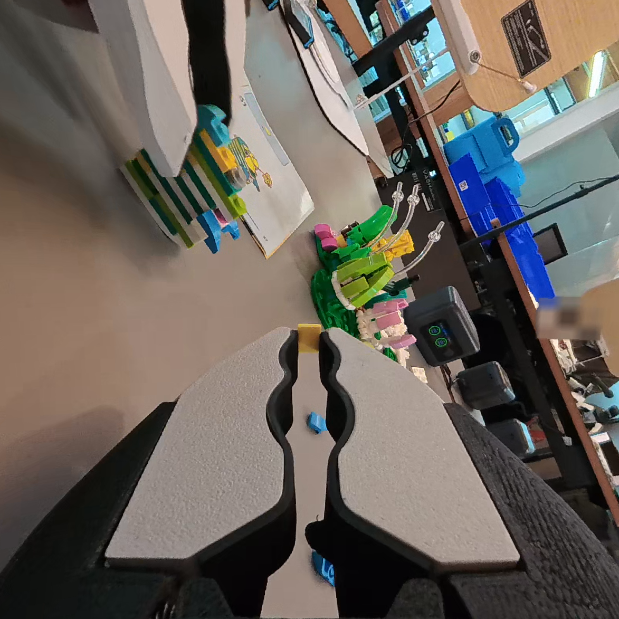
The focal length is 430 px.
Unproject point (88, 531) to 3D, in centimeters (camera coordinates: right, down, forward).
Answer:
(-3.5, 3.6, 6.4)

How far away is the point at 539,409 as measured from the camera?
5.188ft

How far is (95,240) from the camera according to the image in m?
0.153

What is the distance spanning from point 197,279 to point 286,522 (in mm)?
141

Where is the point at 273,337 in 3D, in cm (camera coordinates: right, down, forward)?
(-1.0, 0.9, 11.9)

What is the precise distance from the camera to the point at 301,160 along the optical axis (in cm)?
38.9

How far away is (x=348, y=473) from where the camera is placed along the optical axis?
0.075 m

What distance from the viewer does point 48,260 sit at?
5.30 inches

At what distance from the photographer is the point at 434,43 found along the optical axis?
12.601 feet

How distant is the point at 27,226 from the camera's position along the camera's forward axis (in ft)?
0.439

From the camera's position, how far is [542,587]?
0.183 feet

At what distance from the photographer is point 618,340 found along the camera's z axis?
1.491 m

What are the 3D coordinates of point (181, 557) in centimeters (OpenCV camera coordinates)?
(-1.9, 3.8, 6.0)
